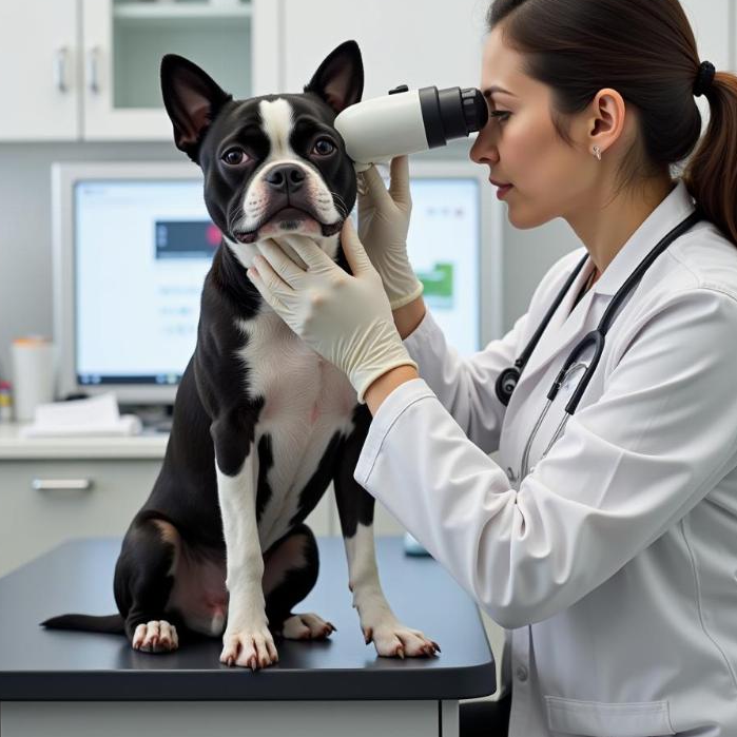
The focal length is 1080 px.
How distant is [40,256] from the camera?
327 cm

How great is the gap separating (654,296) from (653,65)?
266 mm

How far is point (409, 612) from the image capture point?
1265 mm

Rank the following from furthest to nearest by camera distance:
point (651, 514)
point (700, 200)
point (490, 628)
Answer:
point (490, 628), point (700, 200), point (651, 514)

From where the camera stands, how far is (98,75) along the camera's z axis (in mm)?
2813

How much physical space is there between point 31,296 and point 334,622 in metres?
2.33

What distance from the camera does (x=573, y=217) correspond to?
1.30 meters

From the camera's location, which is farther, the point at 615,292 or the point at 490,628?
the point at 490,628

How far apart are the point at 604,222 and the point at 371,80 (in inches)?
64.2

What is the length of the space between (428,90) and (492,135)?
0.15m

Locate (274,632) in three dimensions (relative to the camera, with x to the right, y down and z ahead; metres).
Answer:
(-0.10, 0.29, 1.18)

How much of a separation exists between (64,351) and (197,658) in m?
1.99

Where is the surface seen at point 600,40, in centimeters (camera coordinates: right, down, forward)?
(25, -36, 117)

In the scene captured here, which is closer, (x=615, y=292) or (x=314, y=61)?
(x=615, y=292)

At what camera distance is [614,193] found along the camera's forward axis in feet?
4.11

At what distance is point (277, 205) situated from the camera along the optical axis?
40.7 inches

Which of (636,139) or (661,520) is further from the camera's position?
(636,139)

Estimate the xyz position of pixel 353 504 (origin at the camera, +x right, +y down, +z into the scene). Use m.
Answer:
(-0.02, 0.14, 1.15)

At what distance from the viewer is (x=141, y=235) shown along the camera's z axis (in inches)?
114

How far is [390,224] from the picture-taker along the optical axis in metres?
1.37

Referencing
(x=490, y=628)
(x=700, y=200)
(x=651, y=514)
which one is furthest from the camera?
(x=490, y=628)

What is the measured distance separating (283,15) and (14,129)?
2.53 feet

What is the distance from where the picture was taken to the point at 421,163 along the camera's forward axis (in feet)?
9.24
